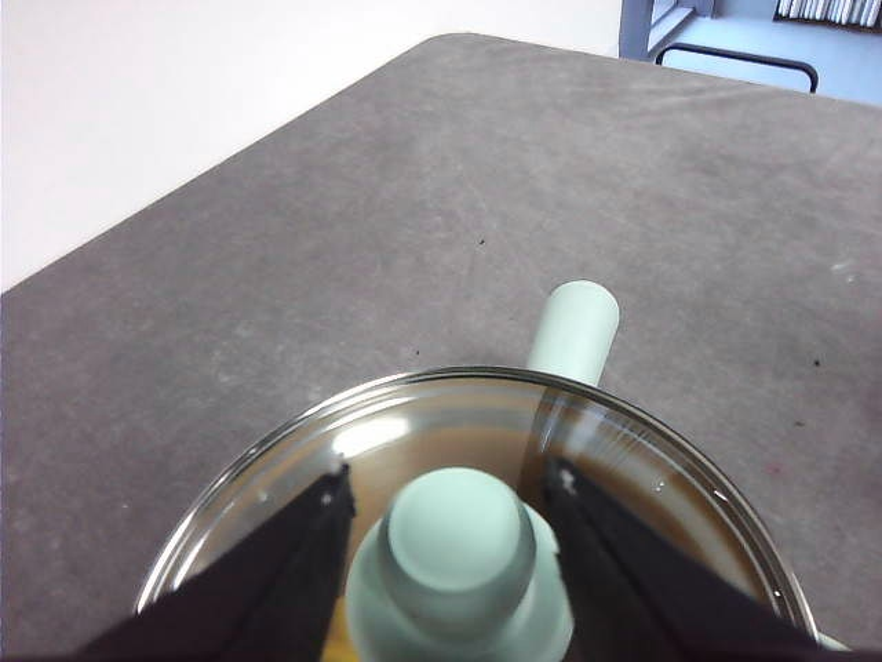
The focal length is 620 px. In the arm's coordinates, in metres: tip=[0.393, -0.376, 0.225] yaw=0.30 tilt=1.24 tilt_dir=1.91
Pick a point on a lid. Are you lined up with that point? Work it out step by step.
Lid: pixel (405, 426)
Spot straight below the gripper: (458, 494)
Offset right in the picture ≈ -0.022 m
Offset up in the picture ≈ 0.062 m
Picture right, in the arm's axes = (cos(yaw), sin(yaw)) = (cos(0.30), sin(0.30)) = (0.955, 0.296)
Picture up, in the arm's axes = (-sin(yaw), cos(yaw)) = (-0.296, 0.955)
Move = offset right * picture right + offset up * picture up = -0.022 * (0.955, 0.296) + 0.062 * (-0.296, 0.955) = (-0.039, 0.053) m
Target = tip + move = (0.393, -0.376) + (-0.039, 0.053) = (0.354, -0.323) m
Length of the move = sqrt((-0.039)^2 + 0.053^2) = 0.066 m
Lined up (within 0.02 m)? 0.066 >= 0.02, so no
